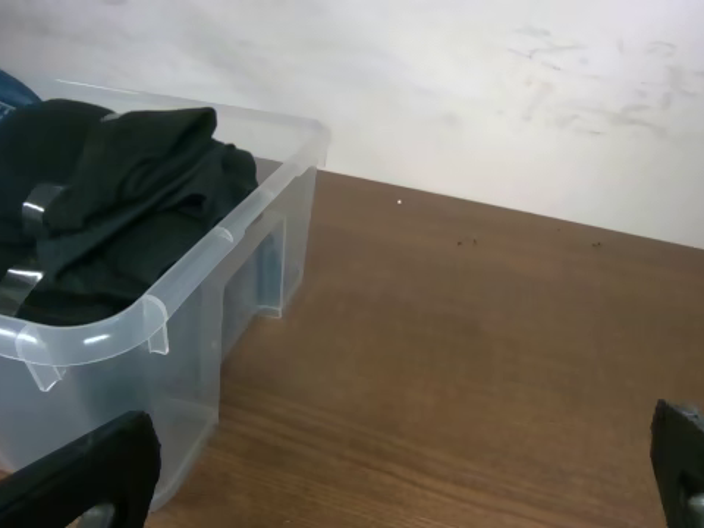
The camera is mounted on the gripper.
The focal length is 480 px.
What's the distance between the gripper's fingertips and the black cloth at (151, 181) in millimetres? Return JSON. -> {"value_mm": 198}
